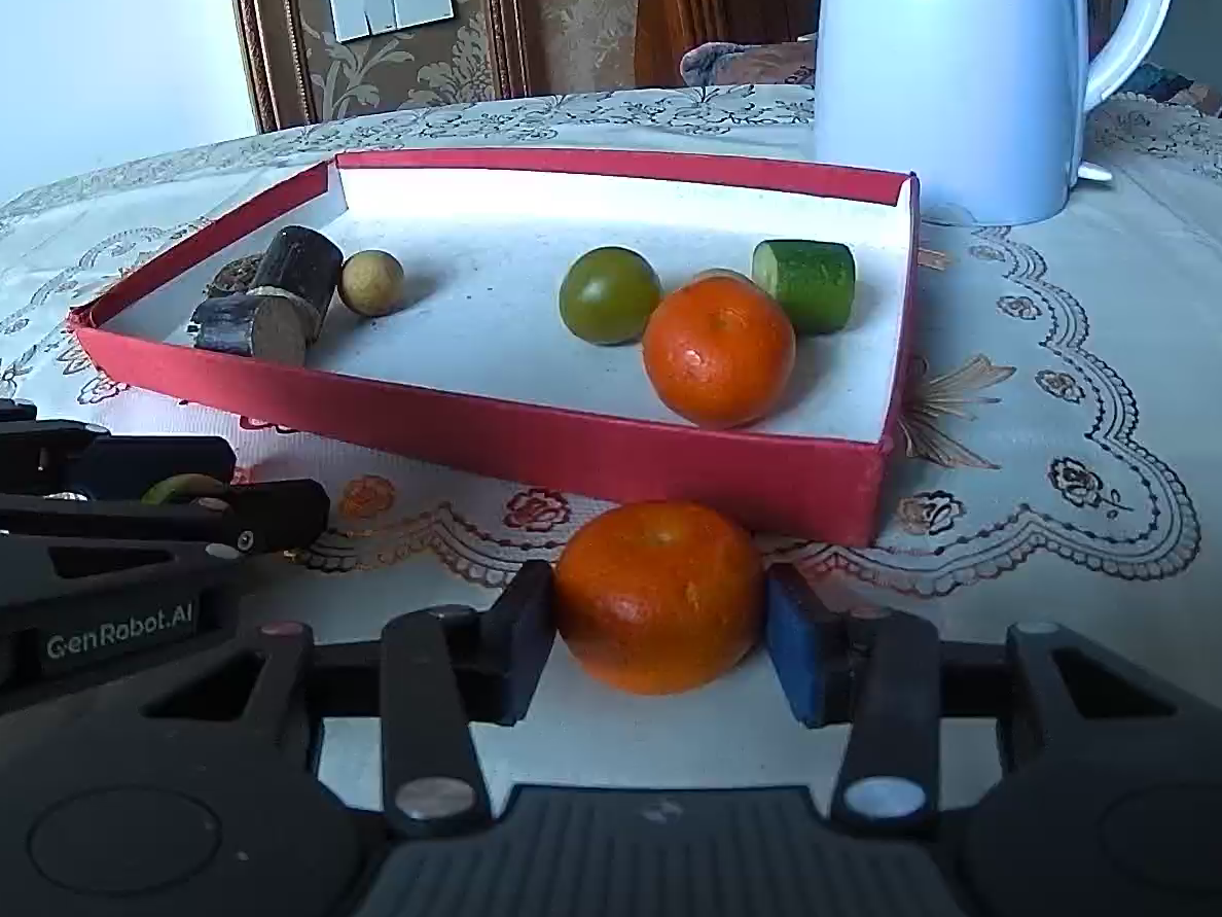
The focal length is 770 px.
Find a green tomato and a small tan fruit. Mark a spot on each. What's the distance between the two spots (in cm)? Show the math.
Green tomato: at (609, 296), depth ≈ 25.1 cm
Small tan fruit: at (372, 283), depth ≈ 28.9 cm
Offset in the image plane ≈ 9.8 cm
Depth offset = 28.9 - 25.1 = 3.8 cm
Distance = √(offset in the image plane² + depth offset²) = √(9.8² + 3.8²) = 10.5 cm
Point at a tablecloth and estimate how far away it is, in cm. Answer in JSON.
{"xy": [1198, 379], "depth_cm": 23.2}
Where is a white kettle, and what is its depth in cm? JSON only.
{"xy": [962, 8], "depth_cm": 31.4}
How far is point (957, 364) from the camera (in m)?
0.247
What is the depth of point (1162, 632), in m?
0.148
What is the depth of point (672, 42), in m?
1.156
